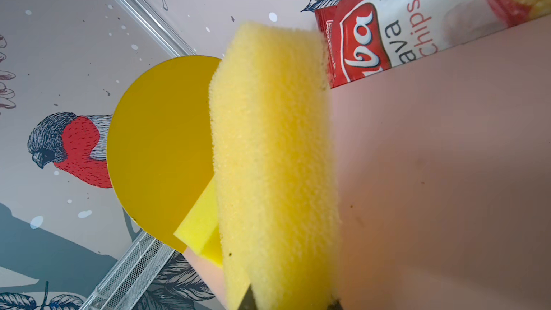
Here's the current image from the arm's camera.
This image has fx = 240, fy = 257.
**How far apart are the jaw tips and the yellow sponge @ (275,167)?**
It's 2.0in.

